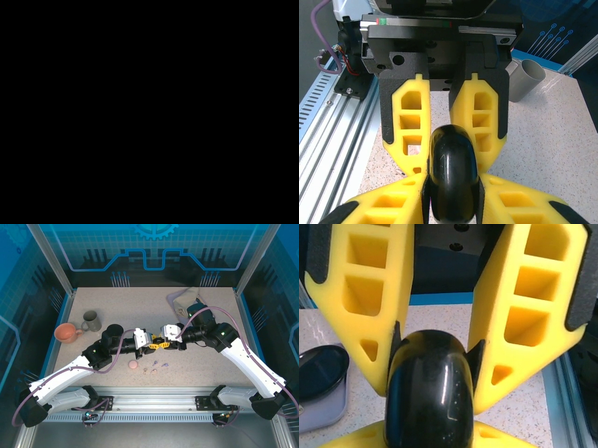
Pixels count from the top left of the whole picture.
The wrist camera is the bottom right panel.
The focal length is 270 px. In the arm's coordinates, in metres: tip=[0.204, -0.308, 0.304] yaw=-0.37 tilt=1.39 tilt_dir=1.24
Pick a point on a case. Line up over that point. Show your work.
Case: pixel (428, 402)
Spot straight below the gripper: (427, 437)
Offset right in the picture ≈ 0.007 m
Offset up in the picture ≈ -0.016 m, ignoring height (the point only appears above the landing spot because of the viewpoint)
Picture right, in the arm's axes = (cos(yaw), sin(yaw)) = (cos(-0.37), sin(-0.37)) = (0.932, -0.362)
Picture up, in the arm's axes = (-sin(yaw), cos(yaw)) = (0.362, 0.932)
Move = offset right * picture right + offset up * picture up = 0.007 * (0.932, -0.362) + (-0.016) * (0.362, 0.932) = (0.001, -0.017) m
Goal = tip + move = (0.204, -0.308) + (0.001, -0.017) = (0.205, -0.325) m
Distance to move = sqrt(0.001^2 + (-0.017)^2) = 0.017 m
Lined up before moving (within 0.02 m)? 0.017 < 0.02, so yes
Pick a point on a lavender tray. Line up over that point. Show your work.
Lavender tray: pixel (330, 410)
Spot straight below the gripper: (427, 437)
Offset right in the picture ≈ -0.229 m
Offset up in the picture ≈ 0.248 m
Picture right, in the arm's axes = (cos(yaw), sin(yaw)) = (cos(-0.37), sin(-0.37)) = (0.932, -0.362)
Picture up, in the arm's axes = (-sin(yaw), cos(yaw)) = (0.362, 0.932)
Move = offset right * picture right + offset up * picture up = -0.229 * (0.932, -0.362) + 0.248 * (0.362, 0.932) = (-0.124, 0.314) m
Goal = tip + move = (0.204, -0.308) + (-0.124, 0.314) = (0.080, 0.006) m
Distance to move = sqrt((-0.124)^2 + 0.314^2) = 0.338 m
Lined up before moving (within 0.02 m)? 0.338 >= 0.02, so no
